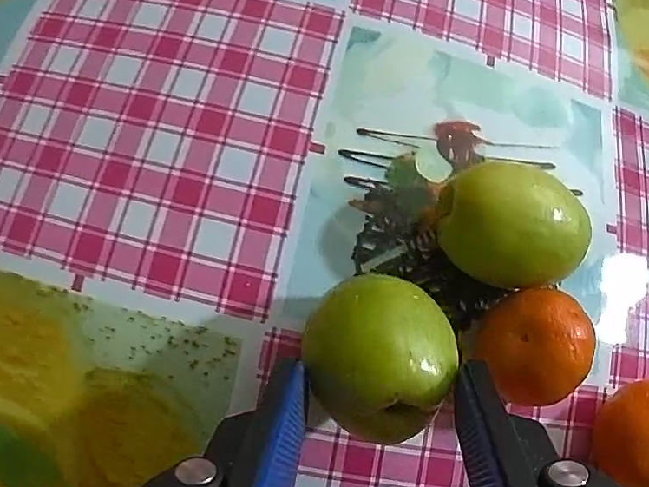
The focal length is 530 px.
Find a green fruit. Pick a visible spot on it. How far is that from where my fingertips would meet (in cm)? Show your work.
Where the fingertips would meet: at (373, 370), depth ~ 13.1 cm
Green fruit: at (379, 367), depth ~ 11.5 cm
Forward = object depth - fingertip depth = 11.5 - 13.1 = -1.6 cm
Right of the fingertips ~ 0.1 cm
Down from the fingertips ~ -0.5 cm
Straight-line distance = sqrt(forward**2 + right**2 + down**2) = sqrt((-1.6)**2 + 0.1**2 + (-0.5)**2) = 1.7 cm
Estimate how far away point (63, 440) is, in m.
0.132
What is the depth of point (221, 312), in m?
0.157
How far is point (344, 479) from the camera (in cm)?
14.9
